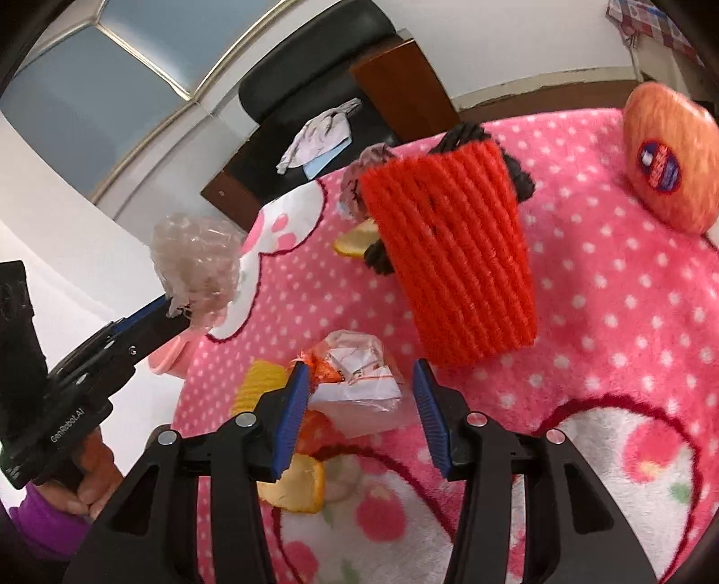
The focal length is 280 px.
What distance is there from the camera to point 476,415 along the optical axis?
0.077 m

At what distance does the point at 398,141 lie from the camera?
25.73 inches

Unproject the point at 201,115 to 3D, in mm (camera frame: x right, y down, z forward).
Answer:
(-939, -1061, 1169)

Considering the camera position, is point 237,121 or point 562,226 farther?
point 237,121

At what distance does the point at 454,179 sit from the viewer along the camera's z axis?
9.4 centimetres

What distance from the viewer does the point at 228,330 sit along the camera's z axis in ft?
0.916

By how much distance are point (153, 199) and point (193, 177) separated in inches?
10.57

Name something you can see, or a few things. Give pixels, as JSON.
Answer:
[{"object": "small clear wrapper", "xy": [360, 373]}]

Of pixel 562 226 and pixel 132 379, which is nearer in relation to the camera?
pixel 562 226

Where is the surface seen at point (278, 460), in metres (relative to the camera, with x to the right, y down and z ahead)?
(-0.024, 0.048, 0.068)

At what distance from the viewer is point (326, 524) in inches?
4.55

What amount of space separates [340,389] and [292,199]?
0.278 metres

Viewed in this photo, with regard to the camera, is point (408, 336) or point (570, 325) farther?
point (408, 336)

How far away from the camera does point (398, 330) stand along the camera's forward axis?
15.9cm

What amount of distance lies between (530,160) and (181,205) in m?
1.451

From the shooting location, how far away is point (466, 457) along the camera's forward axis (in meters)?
0.064

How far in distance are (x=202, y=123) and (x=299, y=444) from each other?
1.759m

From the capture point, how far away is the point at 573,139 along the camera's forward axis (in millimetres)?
129
